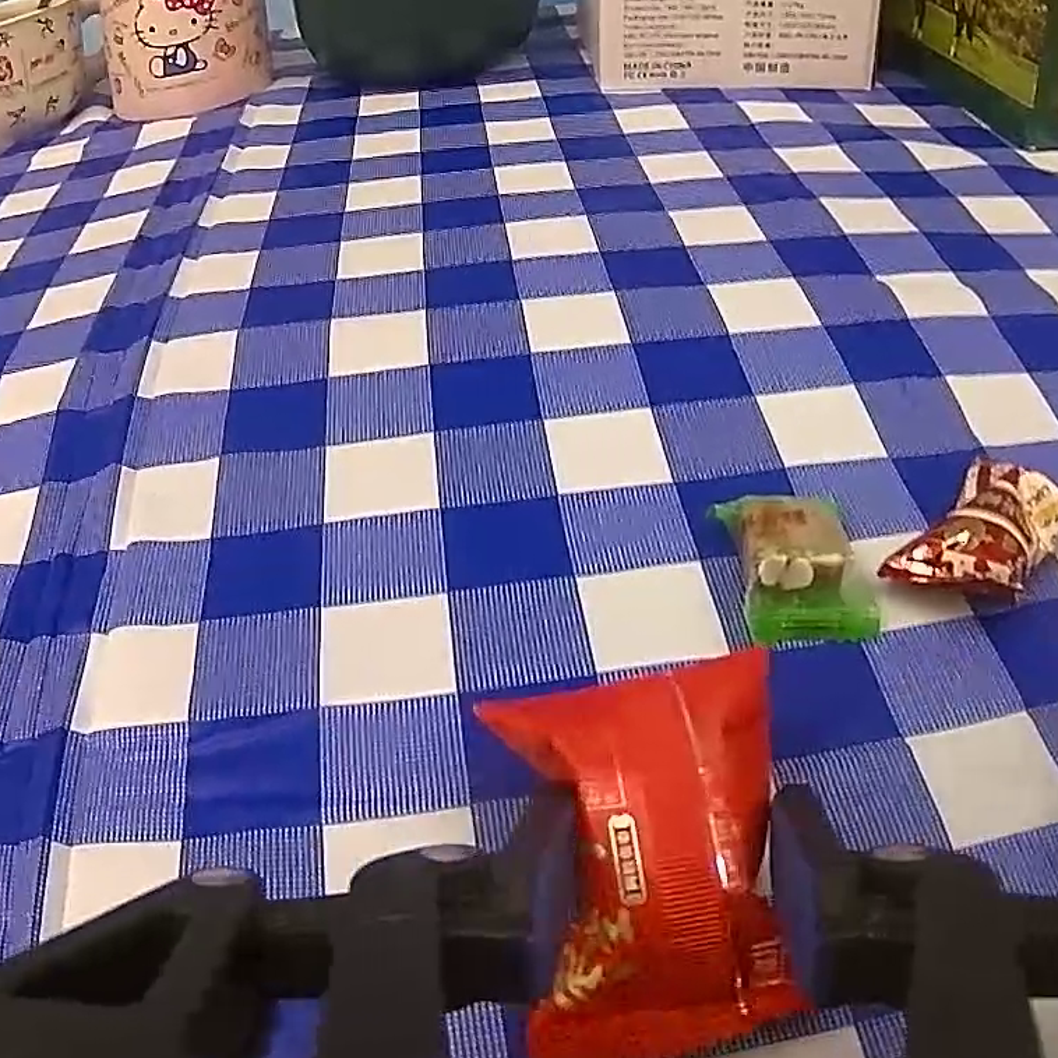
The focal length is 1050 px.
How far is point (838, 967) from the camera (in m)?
0.095
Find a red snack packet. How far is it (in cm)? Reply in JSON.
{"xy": [660, 859], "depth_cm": 14.1}
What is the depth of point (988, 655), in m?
0.218
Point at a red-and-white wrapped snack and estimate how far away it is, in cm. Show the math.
Location: (988, 531)
Opposite edges: (951, 507), (1031, 581)
Span in the image = √((1031 - 951)² + (581 - 507)²) = 109 px
Real span ≈ 2.4 cm
Distance = focal length × real span / span in the image = 1050 × 2.4 / 109 = 23.1 cm
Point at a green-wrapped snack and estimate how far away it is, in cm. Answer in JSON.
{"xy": [800, 565], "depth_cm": 21.8}
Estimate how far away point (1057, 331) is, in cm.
31.2
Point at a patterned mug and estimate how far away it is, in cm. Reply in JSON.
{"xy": [11, 63], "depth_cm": 40.1}
